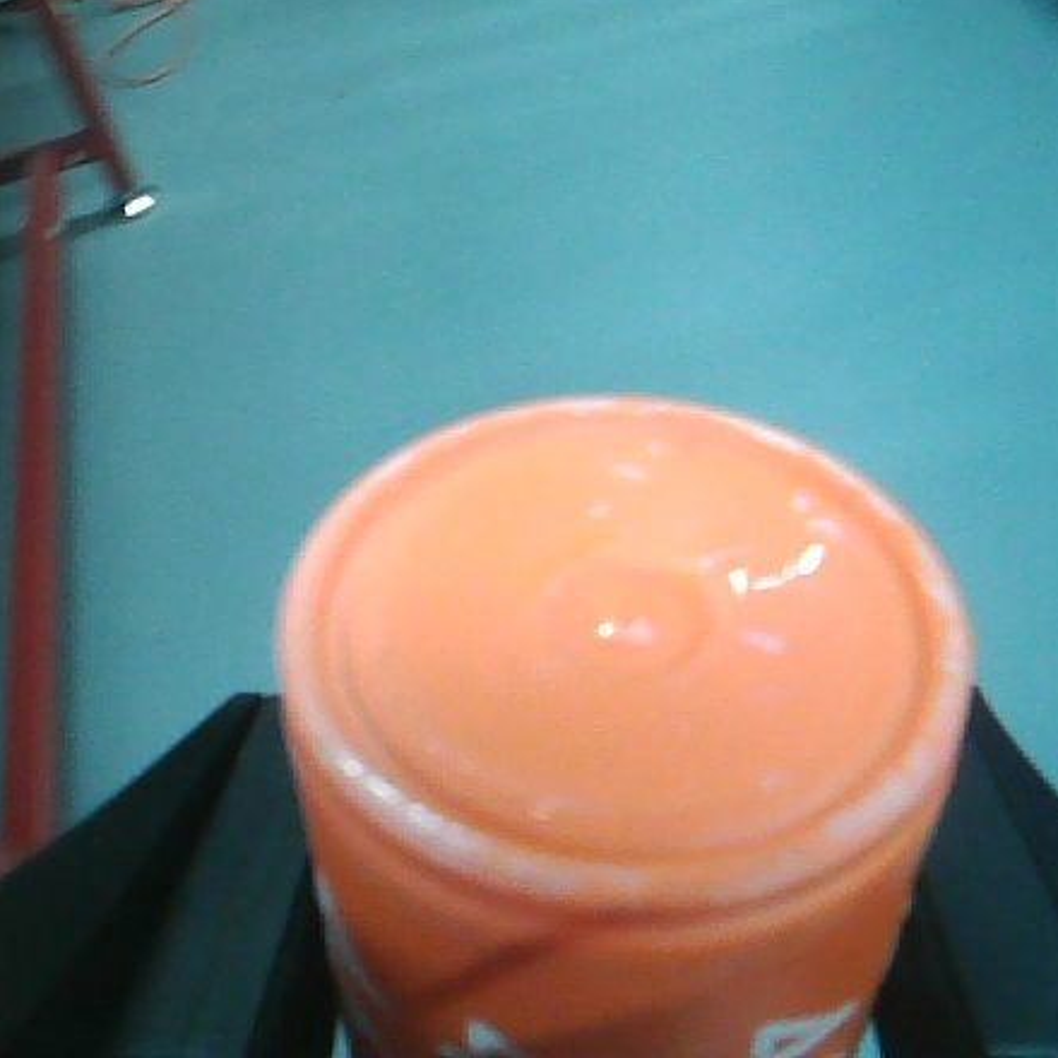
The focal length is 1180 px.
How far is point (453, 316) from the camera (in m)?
1.658
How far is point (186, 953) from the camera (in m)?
0.097
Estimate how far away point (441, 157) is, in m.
1.918
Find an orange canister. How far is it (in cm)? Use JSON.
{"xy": [626, 626], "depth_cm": 9.9}
